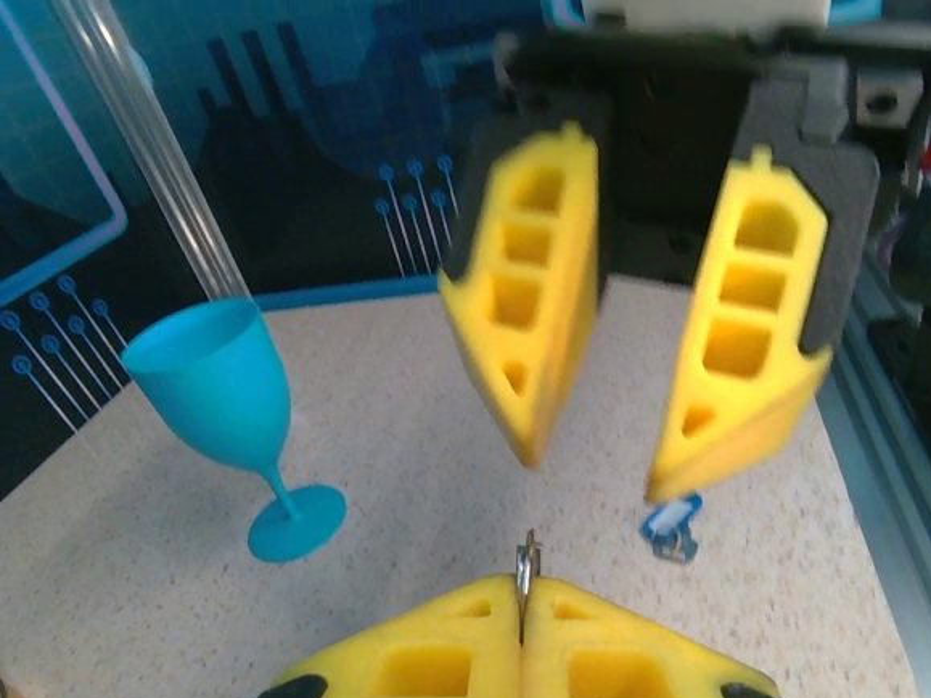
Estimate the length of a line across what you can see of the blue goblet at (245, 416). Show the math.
Real size ≈ 18.3 cm
Endpoints: (175, 313), (328, 537)
Apparent size = √((328 − 175)² + (537 − 313)²) = 271 px
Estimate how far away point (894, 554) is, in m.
0.356
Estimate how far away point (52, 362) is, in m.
0.625
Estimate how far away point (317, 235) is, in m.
0.800
